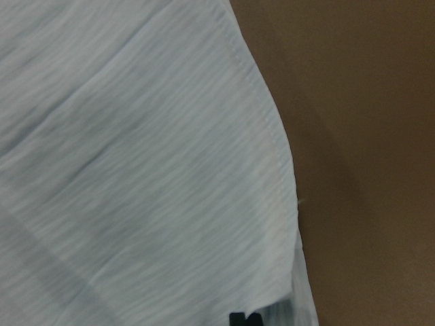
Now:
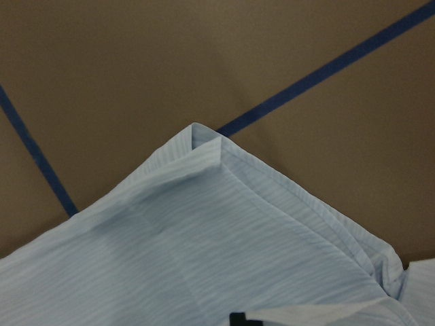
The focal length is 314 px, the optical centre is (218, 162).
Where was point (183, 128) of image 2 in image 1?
out of view
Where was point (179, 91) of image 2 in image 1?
out of view
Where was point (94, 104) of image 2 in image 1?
out of view
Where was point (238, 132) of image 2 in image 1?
out of view
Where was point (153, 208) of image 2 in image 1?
out of view
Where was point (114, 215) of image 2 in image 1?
out of view
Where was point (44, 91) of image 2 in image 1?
out of view
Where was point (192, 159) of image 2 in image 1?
out of view
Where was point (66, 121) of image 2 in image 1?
out of view
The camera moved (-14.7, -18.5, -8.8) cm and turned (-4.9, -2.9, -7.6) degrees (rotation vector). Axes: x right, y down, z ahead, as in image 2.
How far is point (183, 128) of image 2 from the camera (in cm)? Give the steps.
In image 1: out of view, so can't triangulate
Estimated depth ≈ 25.3 cm
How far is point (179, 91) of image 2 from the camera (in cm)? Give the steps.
In image 1: out of view, so can't triangulate
Estimated depth ≈ 25.1 cm
